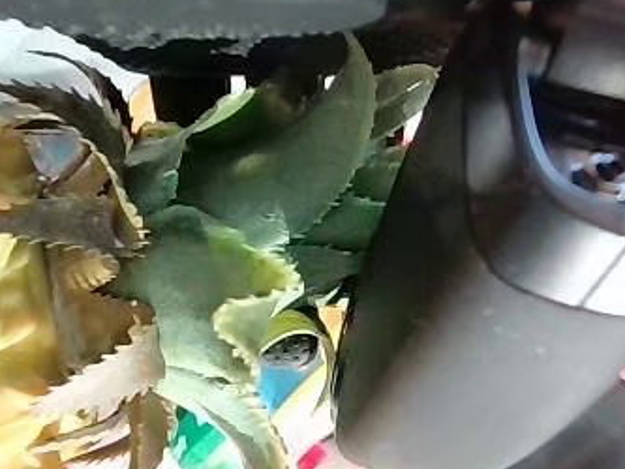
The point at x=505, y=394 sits 8 cm from the camera.
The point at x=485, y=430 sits 8 cm from the camera.
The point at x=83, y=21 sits 7 cm from the camera.
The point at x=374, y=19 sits 7 cm from the camera.
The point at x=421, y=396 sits 8 cm from the camera.
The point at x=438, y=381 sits 8 cm from the camera.
